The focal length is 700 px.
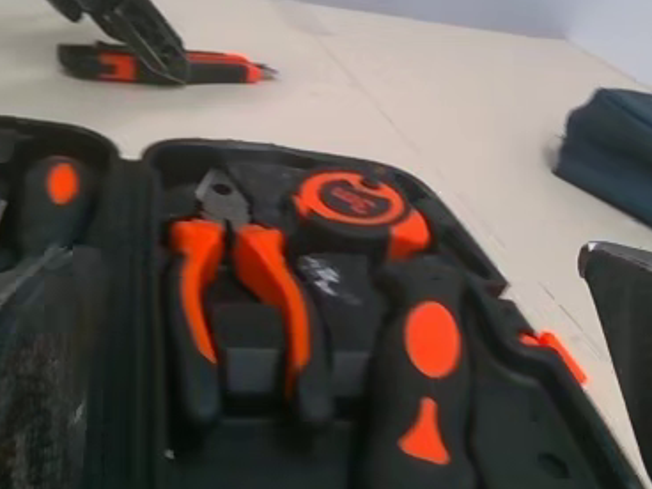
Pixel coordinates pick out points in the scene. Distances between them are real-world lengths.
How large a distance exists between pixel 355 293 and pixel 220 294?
0.05 m

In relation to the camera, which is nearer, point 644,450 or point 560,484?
point 644,450

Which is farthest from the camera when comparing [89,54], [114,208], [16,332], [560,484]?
[89,54]

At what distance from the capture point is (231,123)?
0.42 meters

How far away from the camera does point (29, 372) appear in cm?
7.2

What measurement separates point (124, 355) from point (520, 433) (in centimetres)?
12.3

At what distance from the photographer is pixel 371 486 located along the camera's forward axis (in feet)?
0.62

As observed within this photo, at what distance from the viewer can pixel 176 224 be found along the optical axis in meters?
0.27

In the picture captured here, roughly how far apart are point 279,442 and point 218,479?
0.02 metres

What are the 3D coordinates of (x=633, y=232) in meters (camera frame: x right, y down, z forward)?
(0.189, -0.007, 0.434)

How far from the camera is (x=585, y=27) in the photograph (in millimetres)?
840

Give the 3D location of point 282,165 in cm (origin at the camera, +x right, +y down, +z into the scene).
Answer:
(-2.1, -3.9, 34.2)

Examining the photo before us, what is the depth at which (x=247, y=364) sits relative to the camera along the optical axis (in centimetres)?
22.0

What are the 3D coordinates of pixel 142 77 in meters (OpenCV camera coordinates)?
(-0.118, -0.108, 0.438)

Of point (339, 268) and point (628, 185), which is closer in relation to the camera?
point (339, 268)

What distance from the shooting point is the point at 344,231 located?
29.2 cm

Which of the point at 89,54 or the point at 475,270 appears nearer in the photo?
the point at 475,270

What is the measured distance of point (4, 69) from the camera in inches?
15.92

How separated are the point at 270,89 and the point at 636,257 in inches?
16.75

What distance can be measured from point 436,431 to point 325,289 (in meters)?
0.07

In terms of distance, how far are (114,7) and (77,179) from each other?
0.18 metres

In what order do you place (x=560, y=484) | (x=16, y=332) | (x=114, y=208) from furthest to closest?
1. (x=114, y=208)
2. (x=560, y=484)
3. (x=16, y=332)

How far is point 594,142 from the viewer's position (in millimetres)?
479
